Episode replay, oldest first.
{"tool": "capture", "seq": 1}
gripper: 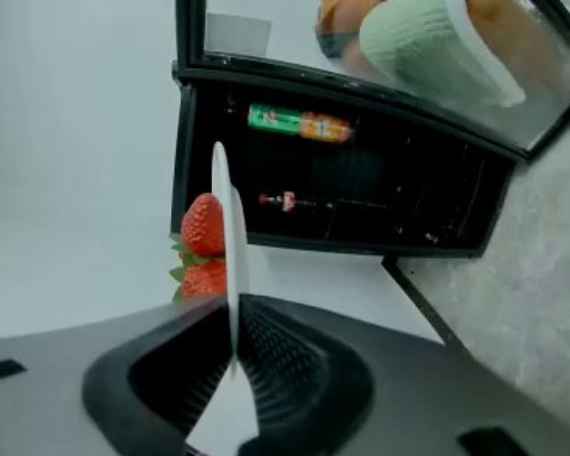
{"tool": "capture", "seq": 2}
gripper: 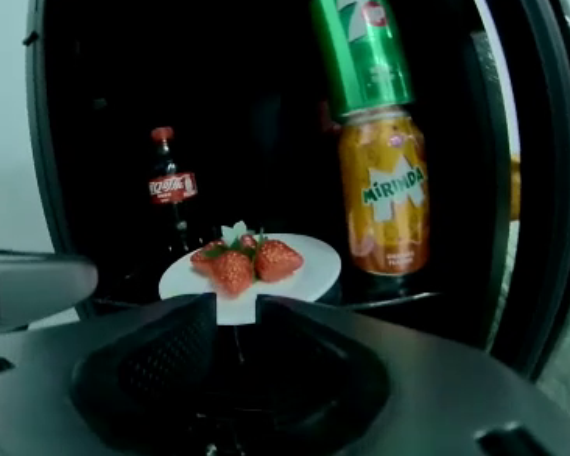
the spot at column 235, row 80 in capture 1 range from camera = 0.352 meters
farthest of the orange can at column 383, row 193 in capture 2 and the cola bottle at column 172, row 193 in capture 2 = the cola bottle
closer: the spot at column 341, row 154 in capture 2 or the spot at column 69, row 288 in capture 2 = the spot at column 69, row 288 in capture 2
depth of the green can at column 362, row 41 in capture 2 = 0.119 meters
